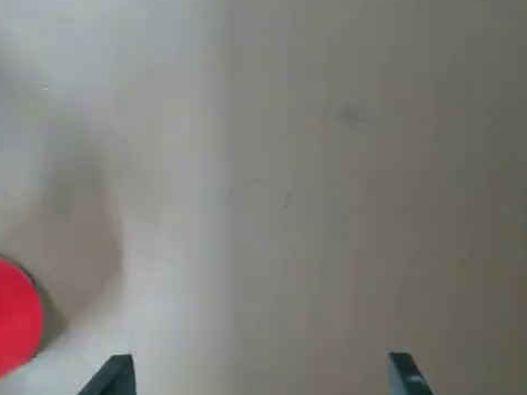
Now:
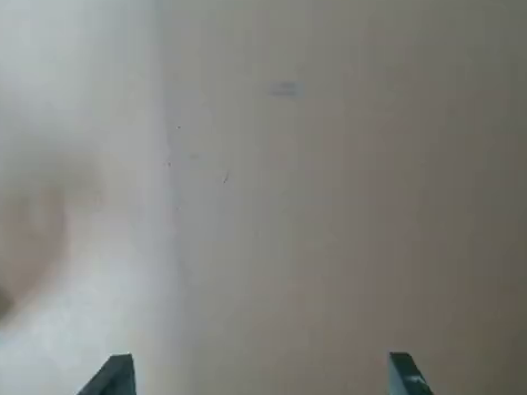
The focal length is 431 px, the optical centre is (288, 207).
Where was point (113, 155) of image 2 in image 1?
[172, 173]
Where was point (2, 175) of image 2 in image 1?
[61, 191]
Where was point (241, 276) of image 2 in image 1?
[299, 301]
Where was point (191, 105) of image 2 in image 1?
[253, 123]
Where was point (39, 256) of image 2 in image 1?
[94, 274]
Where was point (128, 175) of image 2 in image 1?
[186, 194]
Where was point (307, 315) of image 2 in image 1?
[368, 344]
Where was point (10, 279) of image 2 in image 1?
[64, 296]
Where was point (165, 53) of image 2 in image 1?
[228, 70]
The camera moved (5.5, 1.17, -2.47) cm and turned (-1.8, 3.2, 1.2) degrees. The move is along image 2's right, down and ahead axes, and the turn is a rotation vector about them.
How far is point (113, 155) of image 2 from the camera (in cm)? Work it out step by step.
Match in image 1: (172, 173)
Lens distortion: small
Without the rotation = (172, 173) rotated by (1.8, -3.2, -1.2) degrees = (145, 161)
Shift in x = 145 - 113 = 32 px
Pixels from centre = 145 - 288 = -143 px
Depth = (focal length * move right - pixels from centre * move ahead) / shift = (431 * 5.5 - (-143) * (-2.47)) / 32 = (2370.5 - 353.21) / 32 = 2017.29 / 32 = 63.0 cm
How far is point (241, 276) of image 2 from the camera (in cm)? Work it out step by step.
Match in image 1: (299, 301)
Lens distortion: small
Without the rotation = (299, 301) rotated by (1.8, -3.2, -1.2) degrees = (277, 287)
Shift in x = 277 - 241 = 36 px
Pixels from centre = 277 - 288 = -11 px
Depth = (focal length * move right - pixels from centre * move ahead) / shift = (431 * 5.5 - (-11) * (-2.47)) / 36 = (2370.5 - 27.17) / 36 = 2343.33 / 36 = 65.1 cm
